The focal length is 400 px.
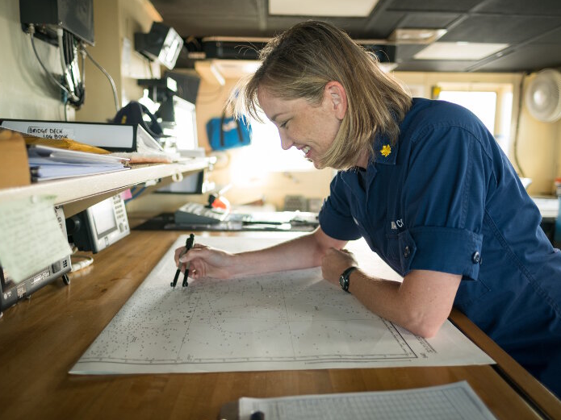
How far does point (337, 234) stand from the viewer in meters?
1.29

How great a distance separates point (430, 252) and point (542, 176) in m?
4.54

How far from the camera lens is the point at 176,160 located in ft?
4.79

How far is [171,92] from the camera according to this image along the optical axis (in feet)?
7.31

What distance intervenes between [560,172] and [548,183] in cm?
18

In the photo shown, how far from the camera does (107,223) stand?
1388mm

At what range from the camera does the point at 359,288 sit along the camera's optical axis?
953mm

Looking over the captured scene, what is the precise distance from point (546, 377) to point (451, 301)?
1.22ft

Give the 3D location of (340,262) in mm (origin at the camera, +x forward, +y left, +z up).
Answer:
(1084, -164, -144)

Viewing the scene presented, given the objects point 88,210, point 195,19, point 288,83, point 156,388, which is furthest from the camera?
point 195,19

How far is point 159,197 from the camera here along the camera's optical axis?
2.86m

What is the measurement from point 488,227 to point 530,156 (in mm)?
4287

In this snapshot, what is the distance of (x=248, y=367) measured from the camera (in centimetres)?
68

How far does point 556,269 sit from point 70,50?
174cm

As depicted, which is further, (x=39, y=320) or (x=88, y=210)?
(x=88, y=210)

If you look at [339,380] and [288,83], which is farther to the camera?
[288,83]

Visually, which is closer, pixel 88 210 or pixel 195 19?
pixel 88 210

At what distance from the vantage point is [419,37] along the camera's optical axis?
288 cm

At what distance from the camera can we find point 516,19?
8.47 feet

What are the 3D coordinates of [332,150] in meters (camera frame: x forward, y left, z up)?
(0.99, -0.13, 0.15)

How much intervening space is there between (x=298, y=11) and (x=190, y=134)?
1.13m

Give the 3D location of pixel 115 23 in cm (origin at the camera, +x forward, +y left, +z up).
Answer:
(198, 81, 92)

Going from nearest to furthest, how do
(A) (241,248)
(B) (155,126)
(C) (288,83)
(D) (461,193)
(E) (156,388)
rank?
(E) (156,388) → (D) (461,193) → (C) (288,83) → (A) (241,248) → (B) (155,126)
